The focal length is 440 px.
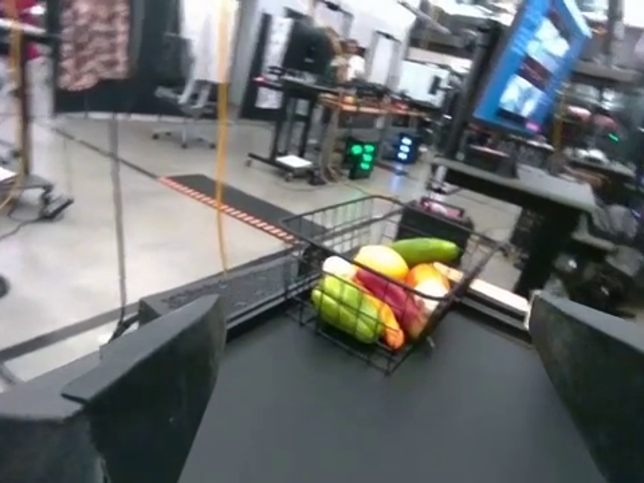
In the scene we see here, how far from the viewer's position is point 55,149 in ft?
12.373

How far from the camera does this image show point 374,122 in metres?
5.503

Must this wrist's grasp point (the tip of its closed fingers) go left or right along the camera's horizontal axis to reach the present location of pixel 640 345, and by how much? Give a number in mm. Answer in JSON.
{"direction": "right", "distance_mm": 40}

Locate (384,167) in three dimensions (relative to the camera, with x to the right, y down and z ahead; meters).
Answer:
(0.839, -0.993, 5.797)

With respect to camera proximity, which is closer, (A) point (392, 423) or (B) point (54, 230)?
(A) point (392, 423)

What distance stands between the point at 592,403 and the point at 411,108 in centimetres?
569.9

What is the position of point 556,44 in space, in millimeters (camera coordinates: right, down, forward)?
(737, -618, 1335)

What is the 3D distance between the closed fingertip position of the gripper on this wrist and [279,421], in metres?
0.328

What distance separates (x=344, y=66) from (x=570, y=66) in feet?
10.690

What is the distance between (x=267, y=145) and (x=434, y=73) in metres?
2.210

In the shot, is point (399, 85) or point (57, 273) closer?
point (57, 273)

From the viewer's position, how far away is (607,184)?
9.978 feet

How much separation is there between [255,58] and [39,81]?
225.6cm

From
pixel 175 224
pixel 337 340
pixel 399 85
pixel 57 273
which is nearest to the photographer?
pixel 337 340

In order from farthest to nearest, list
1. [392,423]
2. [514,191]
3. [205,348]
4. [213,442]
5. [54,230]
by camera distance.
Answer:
[54,230] > [514,191] > [392,423] > [213,442] > [205,348]

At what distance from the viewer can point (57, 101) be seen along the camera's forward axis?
4.609 m

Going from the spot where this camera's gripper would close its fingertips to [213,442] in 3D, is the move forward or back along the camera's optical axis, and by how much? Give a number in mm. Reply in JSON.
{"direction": "forward", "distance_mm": 254}

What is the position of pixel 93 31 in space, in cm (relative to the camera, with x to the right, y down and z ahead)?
(-228.6, -210.4, 443.5)

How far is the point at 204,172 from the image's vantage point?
4166 mm

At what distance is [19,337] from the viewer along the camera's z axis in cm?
163.3

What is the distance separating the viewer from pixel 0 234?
2.301m

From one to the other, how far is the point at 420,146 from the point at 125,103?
11.660 ft

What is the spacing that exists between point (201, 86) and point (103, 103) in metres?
1.067

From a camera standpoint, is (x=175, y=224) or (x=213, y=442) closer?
(x=213, y=442)

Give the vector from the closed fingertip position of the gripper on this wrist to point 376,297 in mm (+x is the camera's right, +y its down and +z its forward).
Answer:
(58, 54, 468)

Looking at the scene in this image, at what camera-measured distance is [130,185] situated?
340.1 centimetres

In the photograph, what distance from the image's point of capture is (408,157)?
5.655 m
